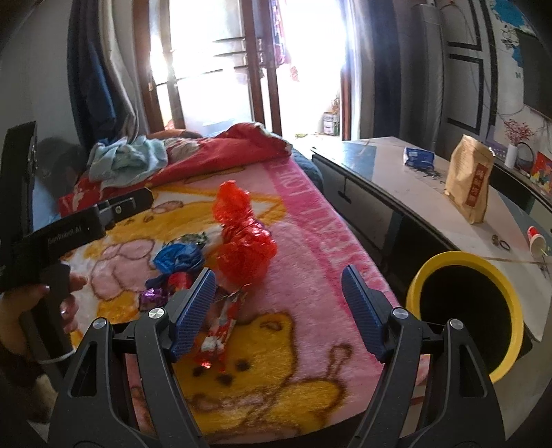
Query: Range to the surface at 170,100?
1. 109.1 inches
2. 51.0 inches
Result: 2
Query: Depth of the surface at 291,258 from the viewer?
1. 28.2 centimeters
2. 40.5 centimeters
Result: 1
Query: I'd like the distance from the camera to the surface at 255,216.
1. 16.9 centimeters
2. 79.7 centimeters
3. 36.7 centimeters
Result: 3
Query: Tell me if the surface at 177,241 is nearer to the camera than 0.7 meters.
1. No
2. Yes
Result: 2
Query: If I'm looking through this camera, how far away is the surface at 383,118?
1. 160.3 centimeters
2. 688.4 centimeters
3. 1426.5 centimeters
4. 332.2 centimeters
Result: 1
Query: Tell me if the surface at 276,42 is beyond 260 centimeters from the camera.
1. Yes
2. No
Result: 2
